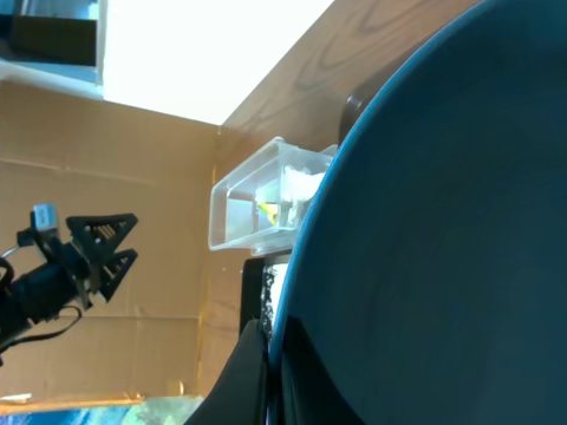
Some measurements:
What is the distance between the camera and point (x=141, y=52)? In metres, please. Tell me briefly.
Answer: Point (x=141, y=52) lies at roughly 0.844 m from the camera.
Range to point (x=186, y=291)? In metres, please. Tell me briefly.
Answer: Point (x=186, y=291) appears at a camera distance of 1.120 m.
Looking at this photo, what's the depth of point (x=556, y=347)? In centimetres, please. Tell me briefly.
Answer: The z-distance from the camera to point (x=556, y=347) is 14.3 cm.
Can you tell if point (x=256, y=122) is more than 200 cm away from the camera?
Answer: no
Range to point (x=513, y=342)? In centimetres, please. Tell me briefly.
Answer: The distance from the camera to point (x=513, y=342) is 13.9 cm.
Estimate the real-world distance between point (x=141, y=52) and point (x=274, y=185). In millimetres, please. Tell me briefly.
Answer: Point (x=141, y=52) and point (x=274, y=185) are 442 mm apart.
